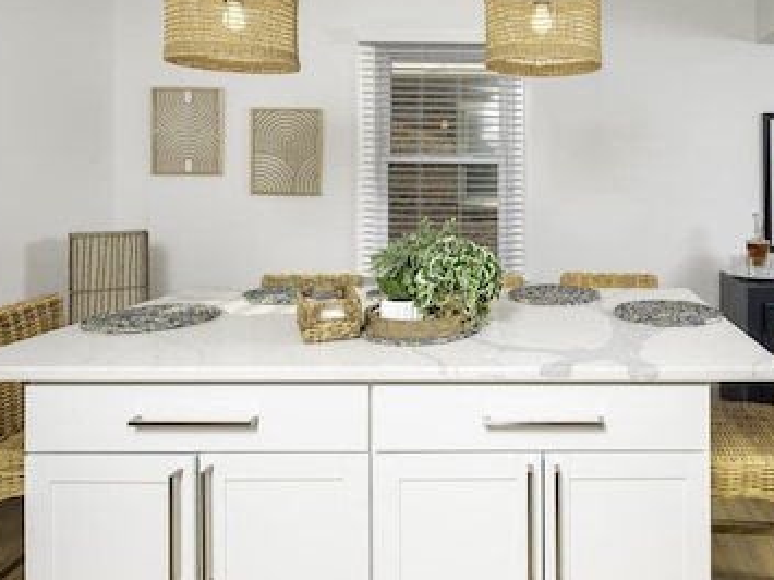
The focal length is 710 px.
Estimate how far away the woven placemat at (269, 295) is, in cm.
254.3
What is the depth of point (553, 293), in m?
2.546
